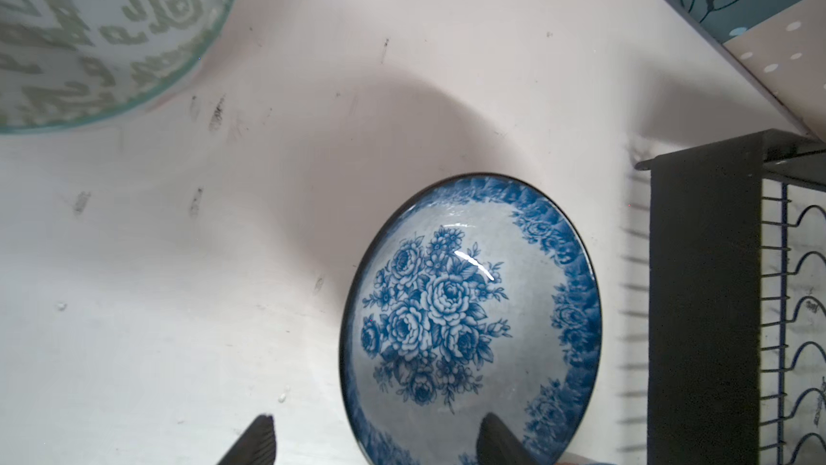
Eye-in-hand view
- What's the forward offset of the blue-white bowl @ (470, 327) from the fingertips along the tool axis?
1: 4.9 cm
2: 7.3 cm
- 2: 7.3 cm
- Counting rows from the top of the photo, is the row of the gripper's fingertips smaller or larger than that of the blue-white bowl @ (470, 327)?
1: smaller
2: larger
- 2: larger
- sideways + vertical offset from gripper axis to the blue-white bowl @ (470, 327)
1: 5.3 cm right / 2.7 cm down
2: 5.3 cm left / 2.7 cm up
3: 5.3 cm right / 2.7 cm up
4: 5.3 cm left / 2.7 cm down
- 1: 5.3 cm right / 2.7 cm down
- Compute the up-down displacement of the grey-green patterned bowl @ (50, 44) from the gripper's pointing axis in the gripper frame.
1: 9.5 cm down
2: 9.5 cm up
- 2: 9.5 cm up
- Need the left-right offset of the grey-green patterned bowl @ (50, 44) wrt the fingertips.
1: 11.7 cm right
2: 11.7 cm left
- 2: 11.7 cm left
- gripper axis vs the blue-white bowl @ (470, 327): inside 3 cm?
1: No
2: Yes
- 1: No
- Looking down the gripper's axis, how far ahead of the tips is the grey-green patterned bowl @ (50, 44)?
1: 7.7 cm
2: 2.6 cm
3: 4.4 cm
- 1: 7.7 cm
